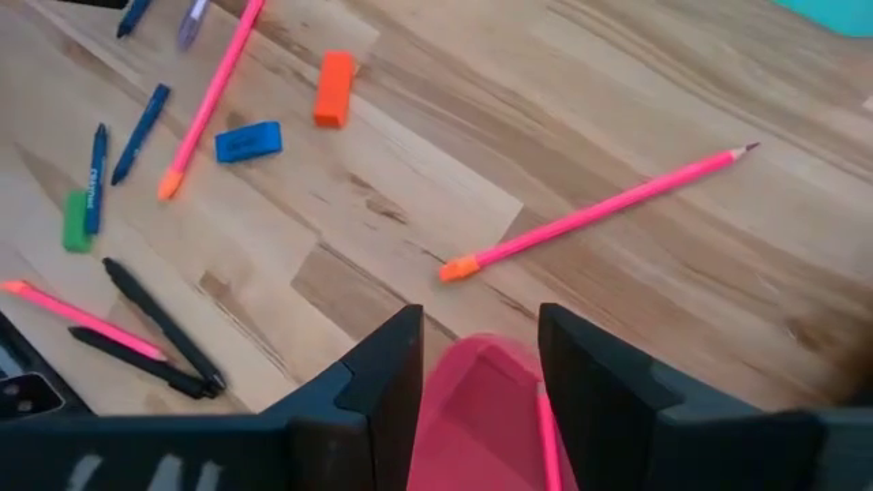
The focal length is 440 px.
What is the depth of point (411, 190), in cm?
28.2
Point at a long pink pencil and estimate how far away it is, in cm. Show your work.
Location: (461, 266)
Edge pixels: (441, 275), (743, 153)
Apparent span = √((743 - 441)² + (275 - 153)²) = 326 px
Real span ≈ 17.8 cm
Distance = focal length × real span / apparent span = 440 × 17.8 / 326 = 24.0 cm
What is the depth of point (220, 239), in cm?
31.8
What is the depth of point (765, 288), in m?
0.229
